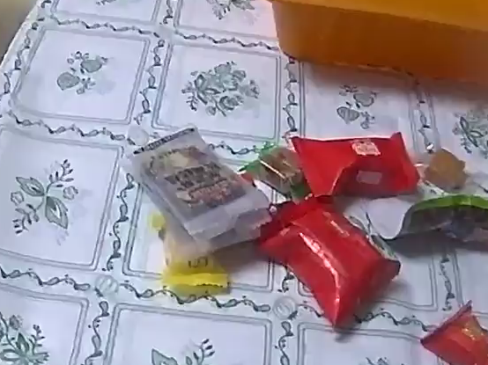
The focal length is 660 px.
If y counts upward from the bottom of the image, does min(y of the long green-edged packet at (486, 226), y of the small red packet at (474, 350)) equal the y of the long green-edged packet at (486, 226)? no
If the wrist rolled 180 degrees so the camera is upside down, would the larger red packet at (329, 255) show up to the left or right of the small red packet at (474, 350)? right
Looking from the camera, should the label 'the long green-edged packet at (486, 226) is on the left of the larger red packet at (329, 255)' be rejected? yes
If you covered the half of the photo that doesn't show the small red packet at (474, 350), which half would stay visible, right or left? right
